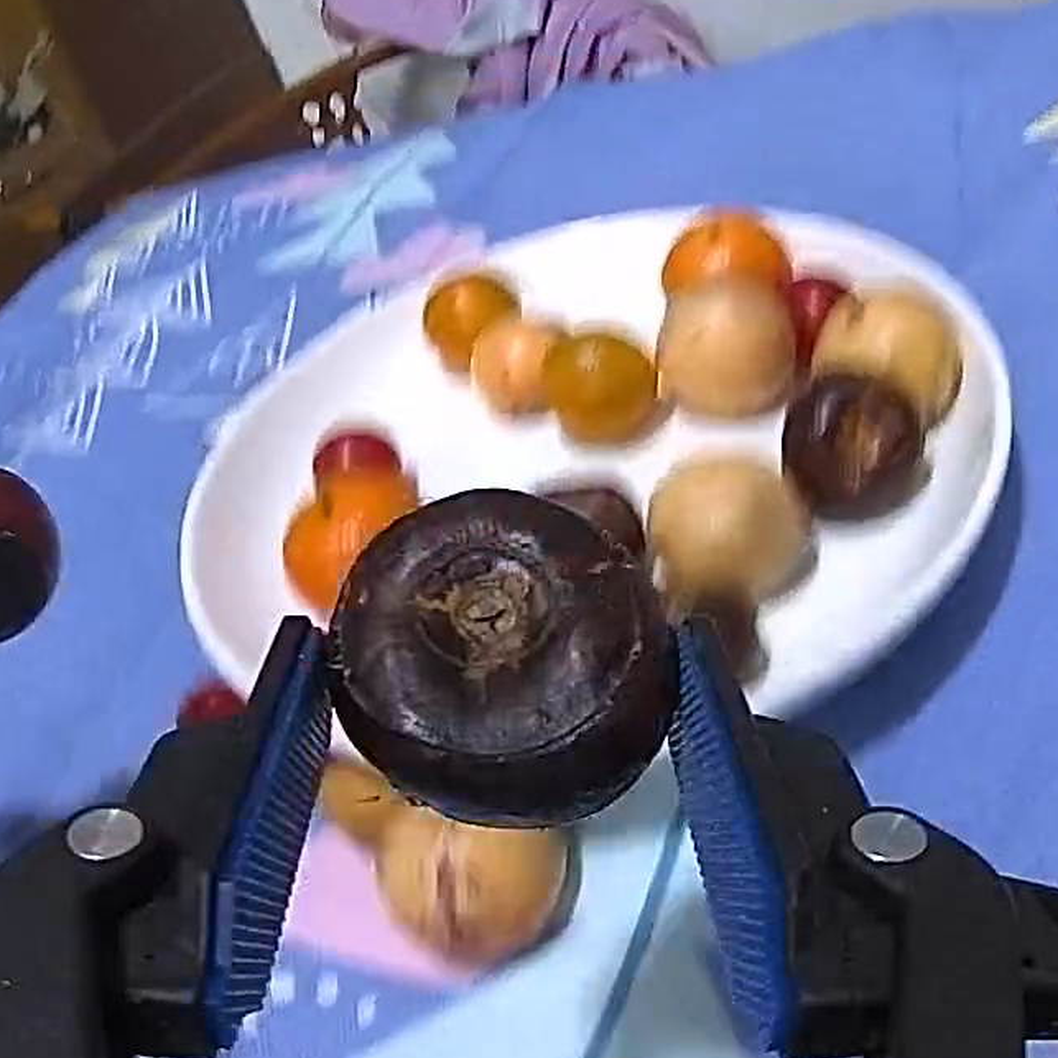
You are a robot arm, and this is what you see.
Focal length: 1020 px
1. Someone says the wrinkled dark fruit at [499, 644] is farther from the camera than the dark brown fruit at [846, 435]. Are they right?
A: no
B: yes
A
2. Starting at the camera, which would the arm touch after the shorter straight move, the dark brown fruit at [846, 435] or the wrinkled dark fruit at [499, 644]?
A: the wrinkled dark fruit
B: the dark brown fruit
A
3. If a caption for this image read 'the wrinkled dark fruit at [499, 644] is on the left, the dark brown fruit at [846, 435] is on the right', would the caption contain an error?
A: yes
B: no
B
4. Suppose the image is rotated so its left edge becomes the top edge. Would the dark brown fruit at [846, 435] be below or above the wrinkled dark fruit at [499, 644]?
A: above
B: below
B
